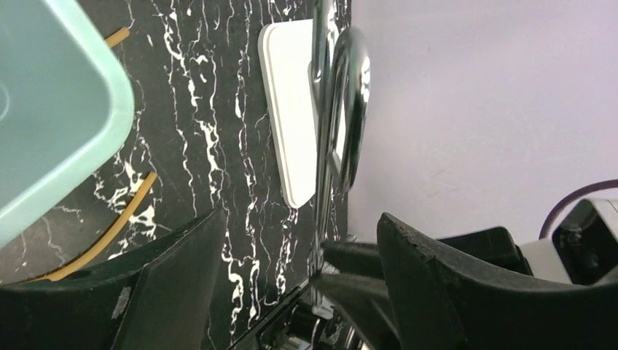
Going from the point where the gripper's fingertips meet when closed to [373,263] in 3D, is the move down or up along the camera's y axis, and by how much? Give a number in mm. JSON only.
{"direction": "down", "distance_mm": 36}

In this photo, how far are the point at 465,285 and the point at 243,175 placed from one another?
1.274ft

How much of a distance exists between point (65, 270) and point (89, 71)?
210 mm

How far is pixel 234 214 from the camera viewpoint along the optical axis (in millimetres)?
432

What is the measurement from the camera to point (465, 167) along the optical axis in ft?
2.070

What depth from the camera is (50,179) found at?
0.126 meters

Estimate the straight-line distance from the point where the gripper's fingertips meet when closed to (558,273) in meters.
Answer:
0.160

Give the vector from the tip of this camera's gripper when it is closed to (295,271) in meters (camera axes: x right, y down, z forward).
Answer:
(-0.013, 0.158, 0.443)

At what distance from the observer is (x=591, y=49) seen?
0.496 metres

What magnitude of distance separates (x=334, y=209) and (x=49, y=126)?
0.584 meters

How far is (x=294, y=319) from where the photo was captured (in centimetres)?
57.1

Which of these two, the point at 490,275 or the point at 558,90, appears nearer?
the point at 490,275

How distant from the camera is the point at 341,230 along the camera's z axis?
75.9 centimetres

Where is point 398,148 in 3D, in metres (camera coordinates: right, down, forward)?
(0.208, -0.065, 0.690)

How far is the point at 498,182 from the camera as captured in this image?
23.95 inches

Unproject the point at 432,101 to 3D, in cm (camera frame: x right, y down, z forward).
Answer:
(26.0, -15.4, 63.2)

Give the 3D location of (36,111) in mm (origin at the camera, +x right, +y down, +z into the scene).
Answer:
(-146, -36, 171)

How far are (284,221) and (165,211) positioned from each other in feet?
0.764

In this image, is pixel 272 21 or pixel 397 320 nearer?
pixel 397 320

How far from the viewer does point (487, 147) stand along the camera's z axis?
23.70 inches

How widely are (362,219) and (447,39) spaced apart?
430 millimetres

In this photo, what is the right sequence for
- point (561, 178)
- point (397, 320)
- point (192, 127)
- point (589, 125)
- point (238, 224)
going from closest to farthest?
point (397, 320), point (192, 127), point (238, 224), point (589, 125), point (561, 178)

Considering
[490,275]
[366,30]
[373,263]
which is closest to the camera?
[490,275]

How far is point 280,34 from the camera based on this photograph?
445mm

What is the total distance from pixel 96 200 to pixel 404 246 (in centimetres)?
27.8

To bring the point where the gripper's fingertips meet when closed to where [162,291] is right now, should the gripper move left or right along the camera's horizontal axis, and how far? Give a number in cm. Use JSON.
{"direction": "left", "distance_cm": 3.6}

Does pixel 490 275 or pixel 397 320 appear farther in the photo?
pixel 397 320
